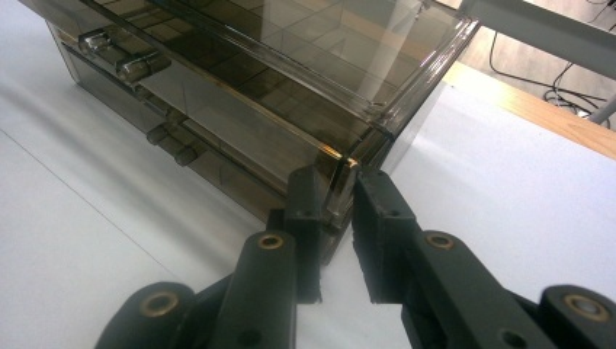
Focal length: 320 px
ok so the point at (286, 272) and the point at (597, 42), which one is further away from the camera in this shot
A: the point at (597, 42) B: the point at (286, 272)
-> A
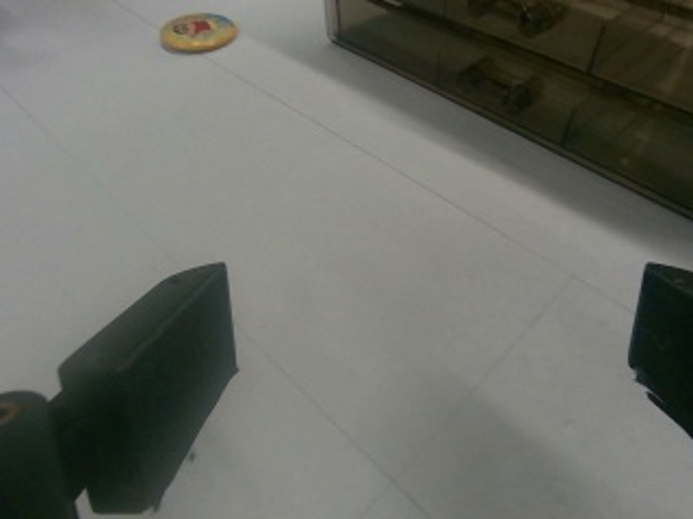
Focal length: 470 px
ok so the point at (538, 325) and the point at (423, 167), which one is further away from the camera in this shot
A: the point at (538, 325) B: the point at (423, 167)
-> B
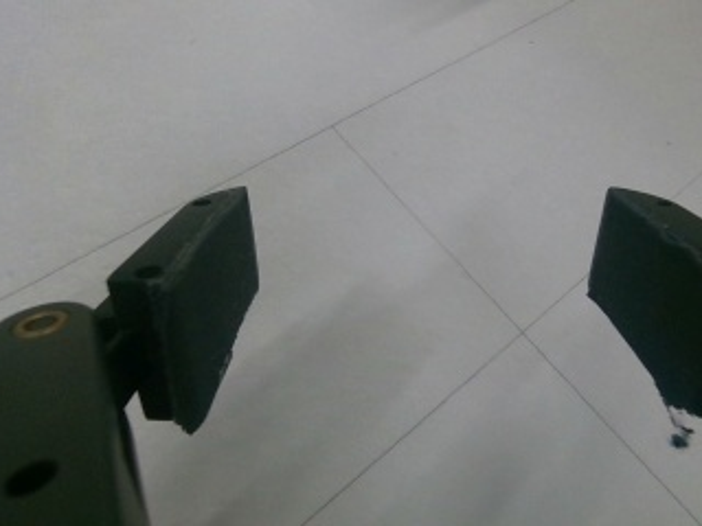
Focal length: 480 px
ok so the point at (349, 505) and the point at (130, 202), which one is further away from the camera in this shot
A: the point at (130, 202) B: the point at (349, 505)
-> A
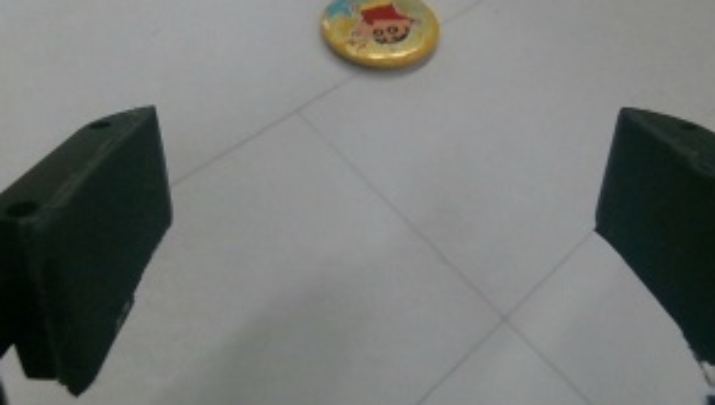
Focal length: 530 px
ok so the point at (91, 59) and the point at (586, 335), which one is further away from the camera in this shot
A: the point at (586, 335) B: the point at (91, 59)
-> B
